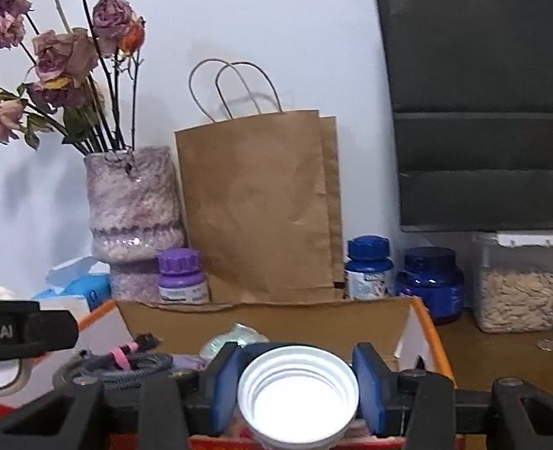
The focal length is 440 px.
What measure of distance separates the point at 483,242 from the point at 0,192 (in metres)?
0.858

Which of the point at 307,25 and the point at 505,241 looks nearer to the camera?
the point at 505,241

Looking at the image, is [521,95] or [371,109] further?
[371,109]

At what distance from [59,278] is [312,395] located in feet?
1.816

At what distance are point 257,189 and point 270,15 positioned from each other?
0.252m

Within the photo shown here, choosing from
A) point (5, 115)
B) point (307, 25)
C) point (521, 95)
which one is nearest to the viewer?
point (521, 95)

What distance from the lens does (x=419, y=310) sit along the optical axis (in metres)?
0.374

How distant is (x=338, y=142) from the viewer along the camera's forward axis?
0.575m

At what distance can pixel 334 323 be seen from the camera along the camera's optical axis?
42.6 cm

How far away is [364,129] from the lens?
0.565 metres

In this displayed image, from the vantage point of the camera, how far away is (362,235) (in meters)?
0.589

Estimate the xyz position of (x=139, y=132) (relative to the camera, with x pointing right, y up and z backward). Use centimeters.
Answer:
(-21.3, 14.5, -65.1)

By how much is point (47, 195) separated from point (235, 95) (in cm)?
40.6

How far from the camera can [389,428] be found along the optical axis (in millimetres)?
92

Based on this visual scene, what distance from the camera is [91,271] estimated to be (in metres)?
0.652

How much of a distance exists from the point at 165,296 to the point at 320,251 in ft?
0.661

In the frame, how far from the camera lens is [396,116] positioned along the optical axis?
445 millimetres

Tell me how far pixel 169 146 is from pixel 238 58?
0.544 feet

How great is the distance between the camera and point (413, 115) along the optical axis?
17.34 inches

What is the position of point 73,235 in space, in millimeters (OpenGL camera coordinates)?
(-363, -16, -731)

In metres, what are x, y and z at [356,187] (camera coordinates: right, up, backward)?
(0.106, 0.051, -0.581)

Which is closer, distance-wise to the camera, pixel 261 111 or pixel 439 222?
pixel 439 222

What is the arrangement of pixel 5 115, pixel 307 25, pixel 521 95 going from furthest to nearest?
pixel 307 25, pixel 5 115, pixel 521 95
